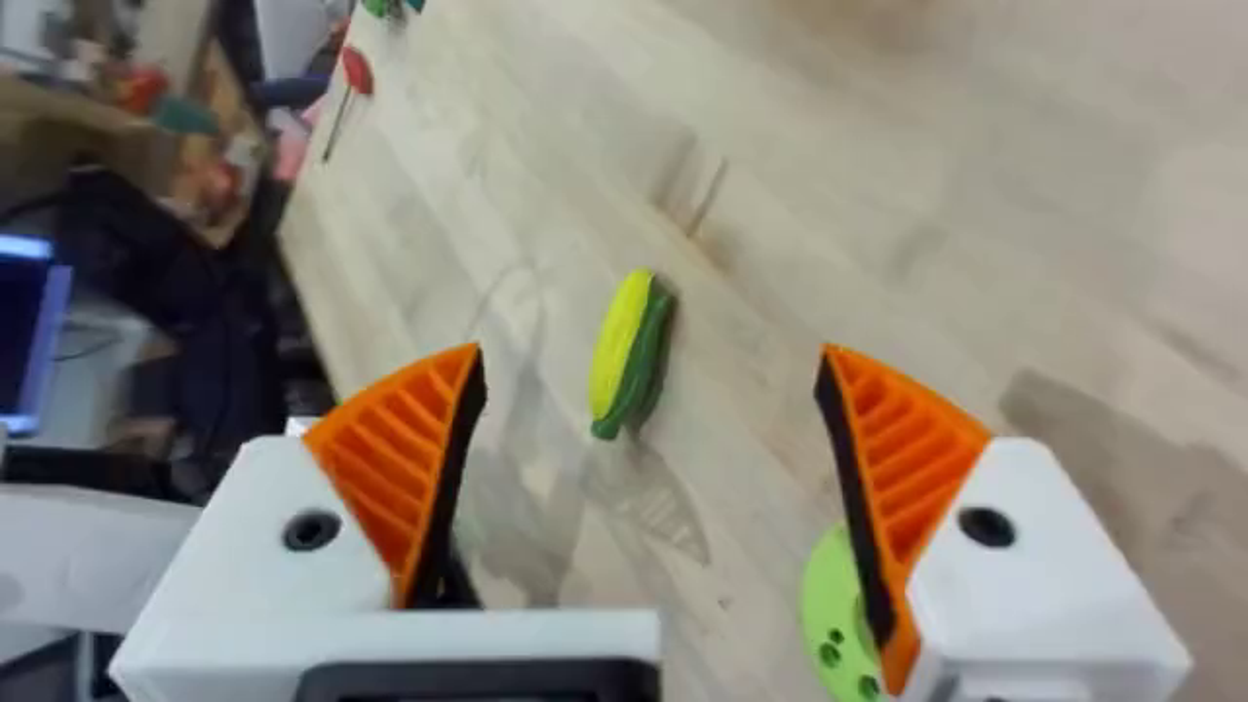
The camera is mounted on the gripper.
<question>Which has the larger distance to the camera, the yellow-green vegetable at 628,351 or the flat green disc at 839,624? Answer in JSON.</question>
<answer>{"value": "yellow-green vegetable"}</answer>
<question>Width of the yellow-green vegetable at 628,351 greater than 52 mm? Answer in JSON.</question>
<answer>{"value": false}</answer>
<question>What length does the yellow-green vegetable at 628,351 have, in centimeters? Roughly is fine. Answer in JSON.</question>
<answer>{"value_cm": 9}</answer>
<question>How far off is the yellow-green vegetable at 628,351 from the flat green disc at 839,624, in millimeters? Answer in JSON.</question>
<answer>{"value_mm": 163}</answer>
